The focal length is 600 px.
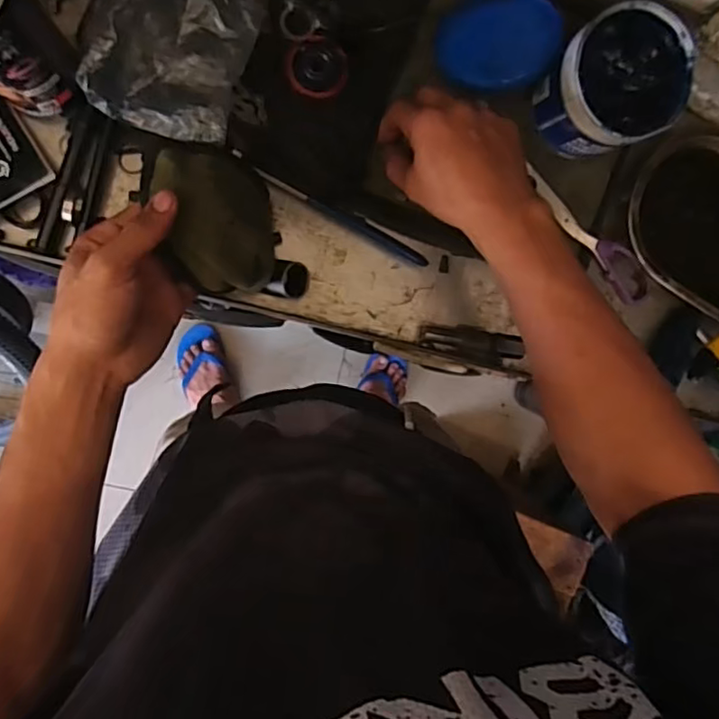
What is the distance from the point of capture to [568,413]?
395mm

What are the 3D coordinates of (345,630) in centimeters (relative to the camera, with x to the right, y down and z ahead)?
(-0.6, 12.1, 27.4)

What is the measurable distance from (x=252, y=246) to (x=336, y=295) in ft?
0.391

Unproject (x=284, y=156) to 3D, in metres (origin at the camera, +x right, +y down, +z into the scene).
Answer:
(-0.064, -0.175, 0.509)

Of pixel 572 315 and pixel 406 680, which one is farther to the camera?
pixel 572 315

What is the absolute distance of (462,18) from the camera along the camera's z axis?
504mm

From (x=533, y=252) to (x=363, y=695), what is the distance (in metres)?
0.294

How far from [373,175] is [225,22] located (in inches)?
6.68

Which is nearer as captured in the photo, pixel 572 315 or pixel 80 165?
pixel 572 315

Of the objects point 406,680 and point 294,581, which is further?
point 294,581

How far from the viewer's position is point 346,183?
1.700ft

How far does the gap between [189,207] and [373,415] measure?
226 mm

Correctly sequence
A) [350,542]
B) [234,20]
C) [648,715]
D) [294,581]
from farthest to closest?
[234,20] > [350,542] > [294,581] > [648,715]

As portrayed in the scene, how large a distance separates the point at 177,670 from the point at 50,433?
0.610ft

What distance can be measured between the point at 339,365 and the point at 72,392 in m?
1.023

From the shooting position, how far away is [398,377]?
4.511 ft

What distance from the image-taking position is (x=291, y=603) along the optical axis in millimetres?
295

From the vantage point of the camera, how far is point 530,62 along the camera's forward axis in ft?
1.643

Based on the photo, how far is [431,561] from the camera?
0.336 meters

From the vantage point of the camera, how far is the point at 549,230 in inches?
16.21

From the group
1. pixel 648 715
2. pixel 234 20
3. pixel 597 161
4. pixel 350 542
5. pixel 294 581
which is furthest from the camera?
pixel 597 161

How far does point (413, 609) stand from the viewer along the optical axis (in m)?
0.284

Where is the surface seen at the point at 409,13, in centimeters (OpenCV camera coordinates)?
(4.4, -30.5, 51.8)
